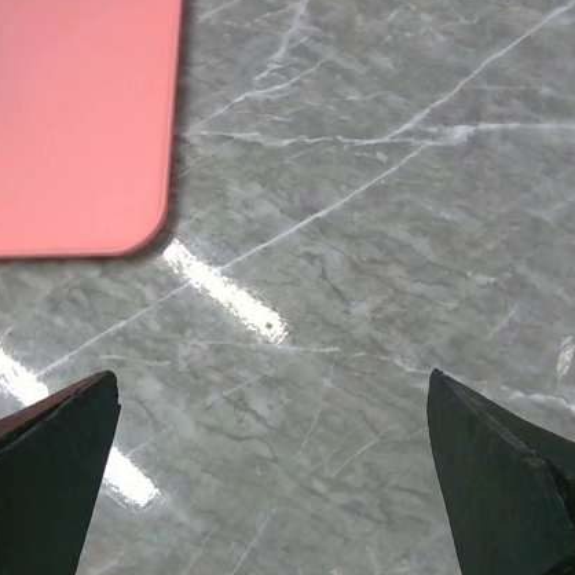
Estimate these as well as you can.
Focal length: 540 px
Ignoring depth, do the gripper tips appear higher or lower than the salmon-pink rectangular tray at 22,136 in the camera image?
lower
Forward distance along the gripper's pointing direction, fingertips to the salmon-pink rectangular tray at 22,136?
26.6 centimeters
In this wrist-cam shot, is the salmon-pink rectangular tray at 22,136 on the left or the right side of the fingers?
left
